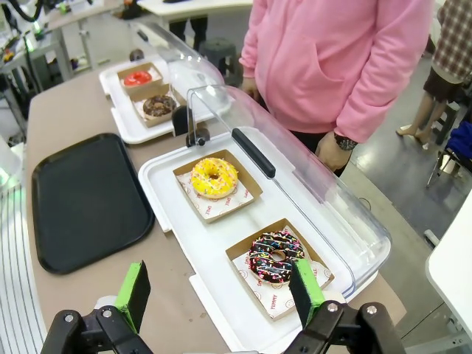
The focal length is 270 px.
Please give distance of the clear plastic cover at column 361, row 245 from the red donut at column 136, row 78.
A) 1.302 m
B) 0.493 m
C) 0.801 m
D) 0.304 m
C

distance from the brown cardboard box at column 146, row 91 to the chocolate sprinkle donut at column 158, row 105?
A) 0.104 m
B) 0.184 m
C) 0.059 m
A

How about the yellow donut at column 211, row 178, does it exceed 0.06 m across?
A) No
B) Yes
B

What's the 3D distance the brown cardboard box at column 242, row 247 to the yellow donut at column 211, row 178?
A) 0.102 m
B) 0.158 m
B

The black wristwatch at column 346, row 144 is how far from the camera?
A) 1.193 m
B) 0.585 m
B

